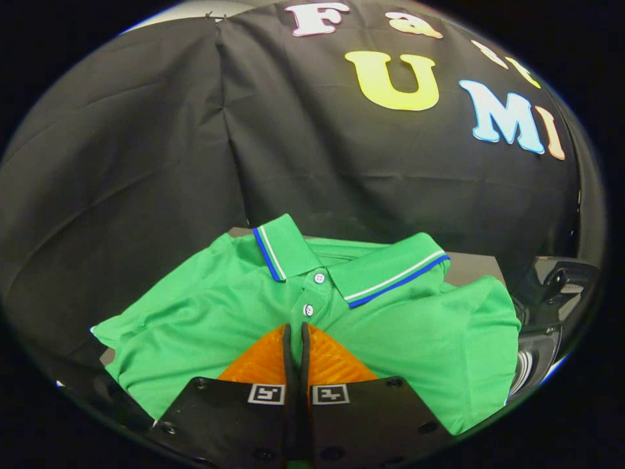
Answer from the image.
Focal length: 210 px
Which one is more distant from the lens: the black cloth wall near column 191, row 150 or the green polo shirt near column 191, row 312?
black cloth wall

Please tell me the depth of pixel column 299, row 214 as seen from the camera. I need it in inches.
32.7

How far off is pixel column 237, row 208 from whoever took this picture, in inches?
29.1

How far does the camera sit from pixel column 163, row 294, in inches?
6.8

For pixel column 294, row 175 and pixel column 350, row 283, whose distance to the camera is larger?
pixel column 294, row 175

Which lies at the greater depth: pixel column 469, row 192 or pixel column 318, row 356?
pixel column 469, row 192

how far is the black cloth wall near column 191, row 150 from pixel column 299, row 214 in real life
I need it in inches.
19.1

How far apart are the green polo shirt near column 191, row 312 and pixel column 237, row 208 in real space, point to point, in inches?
24.8

